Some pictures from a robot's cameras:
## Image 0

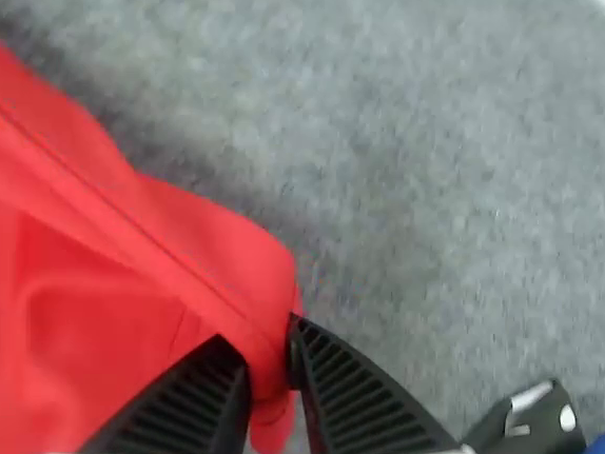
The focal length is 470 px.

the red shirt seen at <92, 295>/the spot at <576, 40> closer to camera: The red shirt seen at <92, 295>
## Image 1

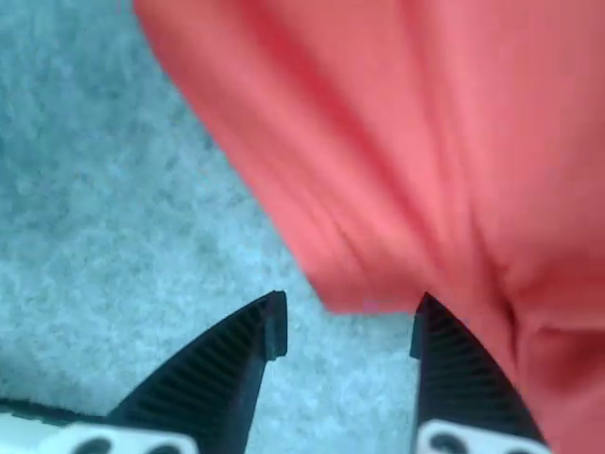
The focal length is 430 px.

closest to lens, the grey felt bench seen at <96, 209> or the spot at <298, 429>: The grey felt bench seen at <96, 209>
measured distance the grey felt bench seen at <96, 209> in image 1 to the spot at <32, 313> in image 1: 6.2 cm
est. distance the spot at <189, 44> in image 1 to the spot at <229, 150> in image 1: 3.0 cm
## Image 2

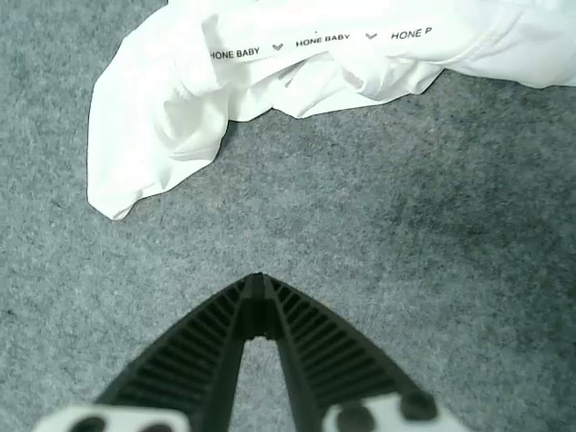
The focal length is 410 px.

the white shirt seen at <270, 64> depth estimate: 22.0 cm
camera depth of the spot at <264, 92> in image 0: 19.3 cm
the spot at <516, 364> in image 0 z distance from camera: 23.5 cm
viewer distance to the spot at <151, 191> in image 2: 25.9 cm
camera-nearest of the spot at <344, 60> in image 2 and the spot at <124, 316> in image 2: The spot at <344, 60> in image 2
